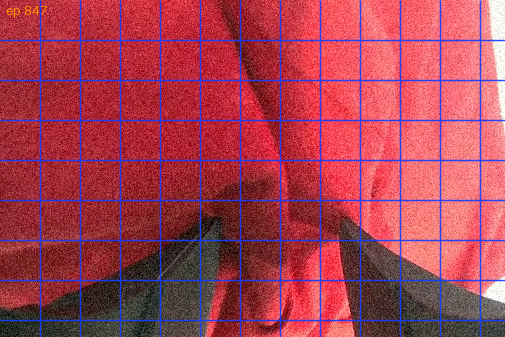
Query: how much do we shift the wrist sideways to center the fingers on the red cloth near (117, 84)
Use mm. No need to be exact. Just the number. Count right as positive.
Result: -41
